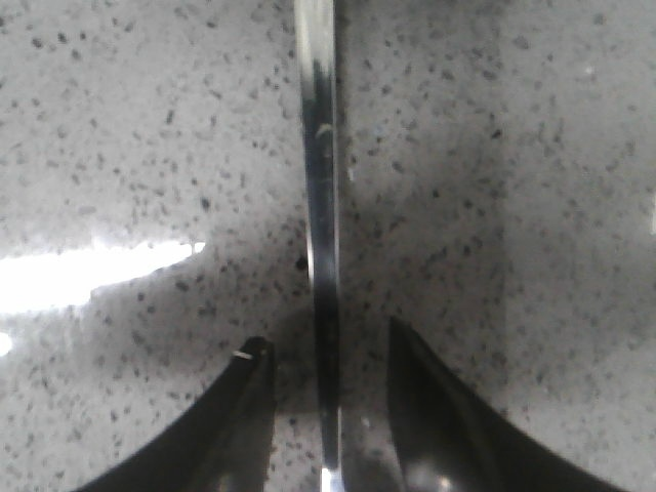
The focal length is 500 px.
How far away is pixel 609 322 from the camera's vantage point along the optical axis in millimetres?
136

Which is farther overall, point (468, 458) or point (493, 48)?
point (493, 48)

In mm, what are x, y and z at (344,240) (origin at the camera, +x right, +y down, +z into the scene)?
(5, 2, 125)

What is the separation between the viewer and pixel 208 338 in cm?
12.7

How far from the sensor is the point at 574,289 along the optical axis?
133 millimetres

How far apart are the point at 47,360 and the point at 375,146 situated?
3.75 inches

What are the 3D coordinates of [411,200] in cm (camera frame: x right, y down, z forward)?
(2.2, -0.8, 12.5)

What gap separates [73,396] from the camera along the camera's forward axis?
12.6 centimetres

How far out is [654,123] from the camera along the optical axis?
0.127 m

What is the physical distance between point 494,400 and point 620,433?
0.039 meters

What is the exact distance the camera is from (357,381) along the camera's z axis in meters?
0.133

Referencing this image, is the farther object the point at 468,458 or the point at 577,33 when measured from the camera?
the point at 577,33

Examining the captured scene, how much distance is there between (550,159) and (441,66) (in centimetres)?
3.6

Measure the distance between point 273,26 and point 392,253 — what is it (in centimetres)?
6.1

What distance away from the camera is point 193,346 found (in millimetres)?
127

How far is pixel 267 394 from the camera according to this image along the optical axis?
100mm

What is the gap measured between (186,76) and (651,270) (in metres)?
0.127

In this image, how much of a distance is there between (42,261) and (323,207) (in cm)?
6.7

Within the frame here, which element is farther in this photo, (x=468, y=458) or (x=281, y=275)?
(x=281, y=275)

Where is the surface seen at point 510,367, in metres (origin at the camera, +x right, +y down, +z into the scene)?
(0.050, 0.036, 0.136)

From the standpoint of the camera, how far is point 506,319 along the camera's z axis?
0.133 metres
